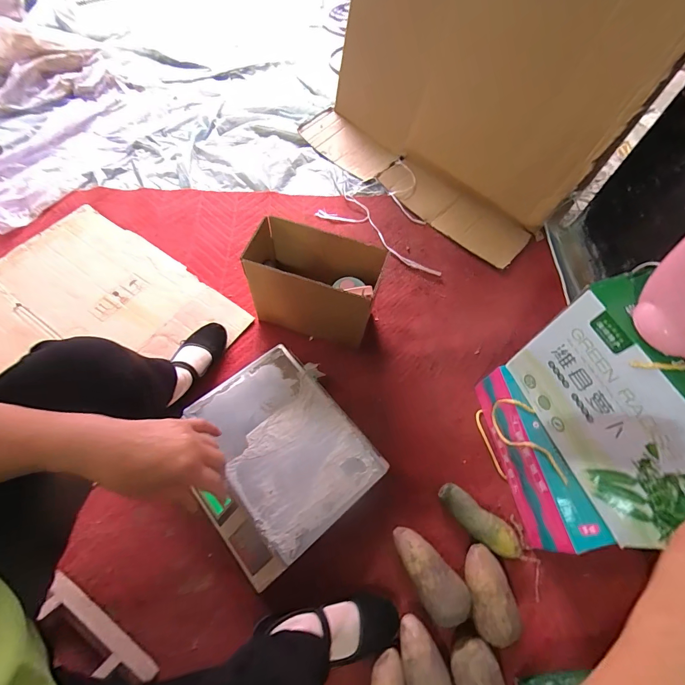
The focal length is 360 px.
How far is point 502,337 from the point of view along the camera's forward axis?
0.911 meters

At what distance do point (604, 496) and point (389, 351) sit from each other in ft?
1.632

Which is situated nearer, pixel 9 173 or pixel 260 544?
pixel 260 544

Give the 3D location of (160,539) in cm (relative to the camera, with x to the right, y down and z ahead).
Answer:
(-34.3, 37.1, 69.3)

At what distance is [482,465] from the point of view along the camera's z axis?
76.2cm

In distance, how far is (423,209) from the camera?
111.4 cm

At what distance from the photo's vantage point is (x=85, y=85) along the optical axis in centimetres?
132.9

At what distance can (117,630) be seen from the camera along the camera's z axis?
2.049 ft

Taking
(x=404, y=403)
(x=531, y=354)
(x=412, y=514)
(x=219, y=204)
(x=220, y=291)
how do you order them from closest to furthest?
(x=531, y=354)
(x=412, y=514)
(x=404, y=403)
(x=220, y=291)
(x=219, y=204)

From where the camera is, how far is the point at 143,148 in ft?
3.941

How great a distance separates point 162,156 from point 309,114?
1.753 feet

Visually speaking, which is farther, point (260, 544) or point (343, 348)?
point (343, 348)

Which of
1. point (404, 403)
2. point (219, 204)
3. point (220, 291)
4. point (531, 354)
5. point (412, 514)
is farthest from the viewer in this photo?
point (219, 204)

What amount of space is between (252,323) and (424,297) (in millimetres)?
465

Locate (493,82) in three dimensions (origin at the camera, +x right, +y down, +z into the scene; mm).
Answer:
(490, -844, 1125)

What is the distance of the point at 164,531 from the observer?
697 mm

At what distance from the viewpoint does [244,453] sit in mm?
665

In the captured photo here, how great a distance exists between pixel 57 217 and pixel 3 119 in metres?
0.612

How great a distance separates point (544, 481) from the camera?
64.4 cm

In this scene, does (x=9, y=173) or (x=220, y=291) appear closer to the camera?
(x=220, y=291)

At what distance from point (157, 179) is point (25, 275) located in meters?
0.458

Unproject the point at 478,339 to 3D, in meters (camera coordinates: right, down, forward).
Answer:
(0.347, -0.009, 0.902)

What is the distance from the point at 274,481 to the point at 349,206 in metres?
0.827
